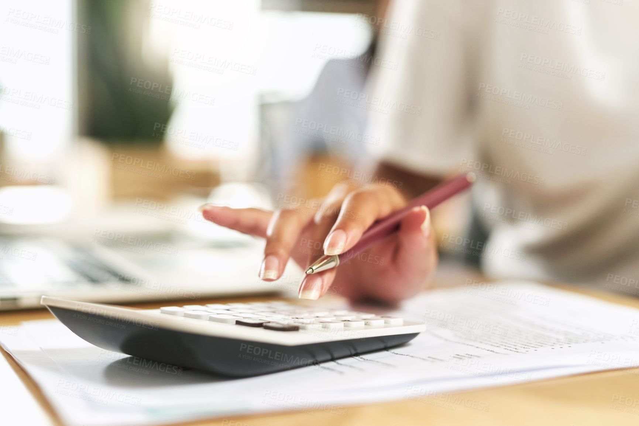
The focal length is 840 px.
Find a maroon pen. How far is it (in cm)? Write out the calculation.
Position in the image: (394, 221)
Endpoints: (306, 273), (473, 174)
Apparent size = sqrt((473 - 306)**2 + (273 - 174)**2) = 194 px
Real size ~ 11.0 cm
Distance = focal length * real size / apparent size = 840 * 11.0 / 194 = 47.6 cm
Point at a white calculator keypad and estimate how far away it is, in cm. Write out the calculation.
Position in the image: (282, 316)
Endpoints: (160, 310), (403, 324)
Apparent size = sqrt((403 - 160)**2 + (324 - 310)**2) = 243 px
Real size ~ 10.9 cm
Distance = focal length * real size / apparent size = 840 * 10.9 / 243 = 37.7 cm
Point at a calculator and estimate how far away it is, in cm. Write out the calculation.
Position in the image: (235, 334)
Endpoints: (40, 302), (414, 337)
Apparent size = sqrt((414 - 40)**2 + (337 - 302)**2) = 376 px
Real size ~ 15.1 cm
Distance = focal length * real size / apparent size = 840 * 15.1 / 376 = 33.7 cm
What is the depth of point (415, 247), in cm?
49.7
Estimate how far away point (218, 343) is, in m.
0.321
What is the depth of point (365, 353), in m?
0.374
